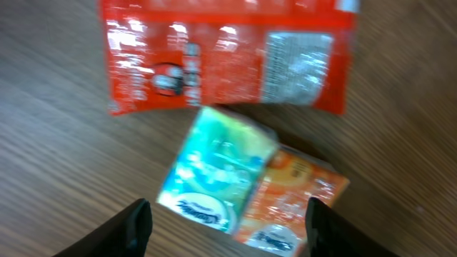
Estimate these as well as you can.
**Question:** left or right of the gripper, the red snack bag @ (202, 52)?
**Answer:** Left.

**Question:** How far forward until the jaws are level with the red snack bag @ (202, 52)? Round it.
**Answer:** Approx. 2 inches.

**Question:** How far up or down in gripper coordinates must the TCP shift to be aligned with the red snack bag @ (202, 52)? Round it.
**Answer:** Up 2 inches.

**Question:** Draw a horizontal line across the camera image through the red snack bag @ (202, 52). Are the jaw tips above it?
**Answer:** No.

